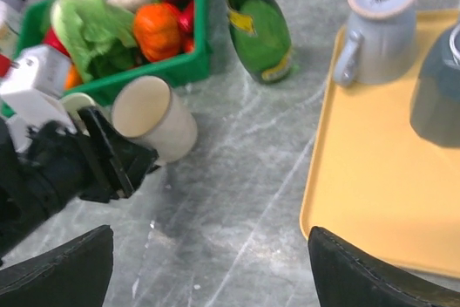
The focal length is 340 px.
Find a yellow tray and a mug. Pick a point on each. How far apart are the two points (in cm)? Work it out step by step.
Yellow tray: at (410, 201), depth ≈ 35.5 cm
Mug: at (379, 51), depth ≈ 36.6 cm
Gap in the image plane ≈ 16.3 cm
Depth gap = 36.6 - 35.5 = 1.1 cm
Total distance = √(gap in the image plane² + depth gap²) = √(16.3² + 1.1²) = 16.3 cm
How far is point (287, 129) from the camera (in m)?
0.436
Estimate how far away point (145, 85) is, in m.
0.439
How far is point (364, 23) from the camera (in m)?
0.350
